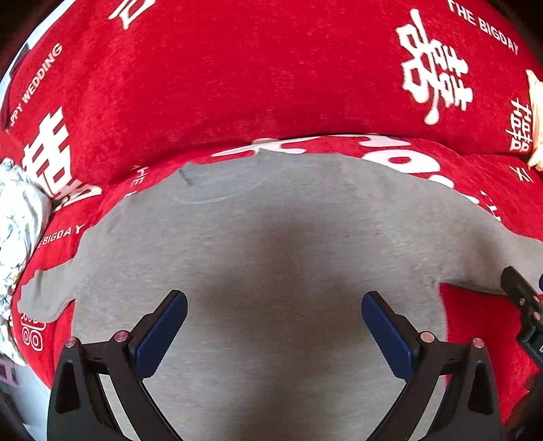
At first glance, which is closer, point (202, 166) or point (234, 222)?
point (234, 222)

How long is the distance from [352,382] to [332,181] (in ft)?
0.660

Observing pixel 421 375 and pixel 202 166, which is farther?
pixel 202 166

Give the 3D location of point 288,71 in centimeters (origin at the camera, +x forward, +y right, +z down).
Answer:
(21.0, 1.9, -20.5)

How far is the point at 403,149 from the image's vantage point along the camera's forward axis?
279 millimetres

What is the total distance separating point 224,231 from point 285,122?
0.612 feet

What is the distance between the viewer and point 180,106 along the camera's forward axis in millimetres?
238

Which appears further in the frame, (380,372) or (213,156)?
(213,156)

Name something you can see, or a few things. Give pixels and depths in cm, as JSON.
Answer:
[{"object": "red sofa cover", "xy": [238, 85], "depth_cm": 22.4}]

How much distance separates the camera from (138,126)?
9.77 inches

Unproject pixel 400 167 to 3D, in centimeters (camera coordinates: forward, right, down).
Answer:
(24.8, 18.0, -9.1)

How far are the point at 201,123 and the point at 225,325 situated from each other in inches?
10.48

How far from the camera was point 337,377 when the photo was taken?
0.389 ft

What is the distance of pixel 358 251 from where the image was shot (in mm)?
174

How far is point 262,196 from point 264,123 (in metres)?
0.127

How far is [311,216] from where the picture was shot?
204 mm

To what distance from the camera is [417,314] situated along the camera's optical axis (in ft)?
0.420

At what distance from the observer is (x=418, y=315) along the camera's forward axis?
0.127 m
